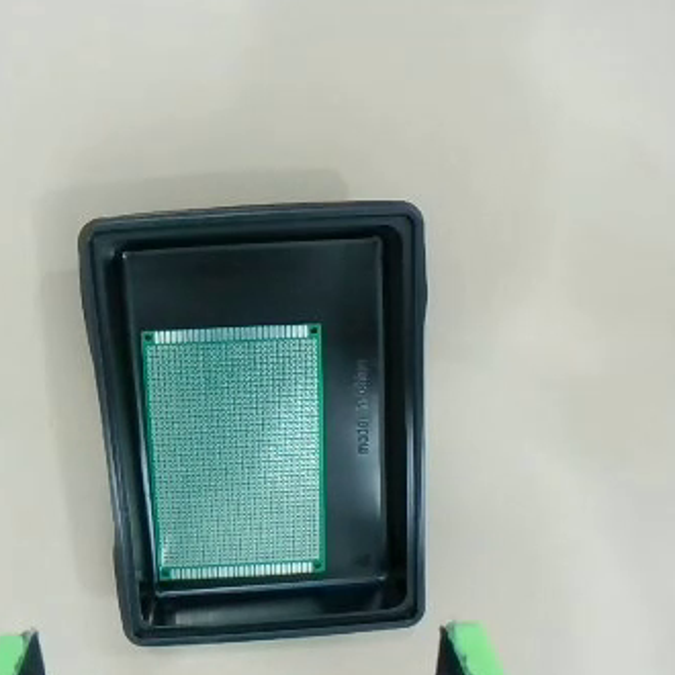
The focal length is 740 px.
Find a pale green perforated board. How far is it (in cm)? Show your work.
Location: (234, 395)
Edges: (230, 327), (242, 575)
Apparent span = √((242 − 230)² + (575 − 327)²) = 248 px
True span ≈ 11.7 cm
Depth = focal length × true span / apparent span = 740 × 11.7 / 248 = 34.9 cm
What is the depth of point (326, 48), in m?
0.296
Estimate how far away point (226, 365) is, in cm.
32.2
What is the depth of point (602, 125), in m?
0.307
